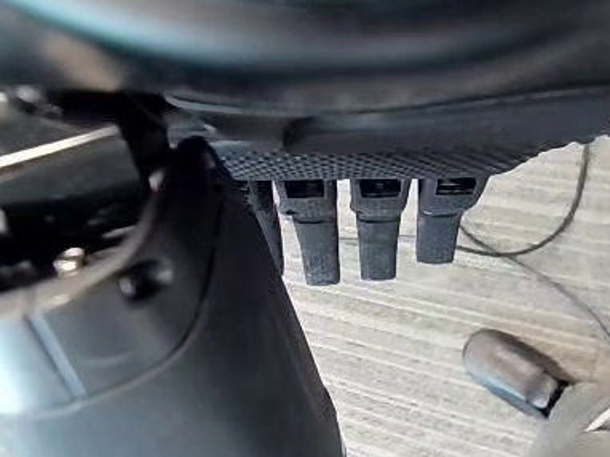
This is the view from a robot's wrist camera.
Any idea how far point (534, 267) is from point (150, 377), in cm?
60.5 cm

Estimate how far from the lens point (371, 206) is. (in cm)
14.6 cm

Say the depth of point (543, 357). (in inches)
22.0 in

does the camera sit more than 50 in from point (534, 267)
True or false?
false

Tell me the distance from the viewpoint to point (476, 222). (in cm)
61.1 cm

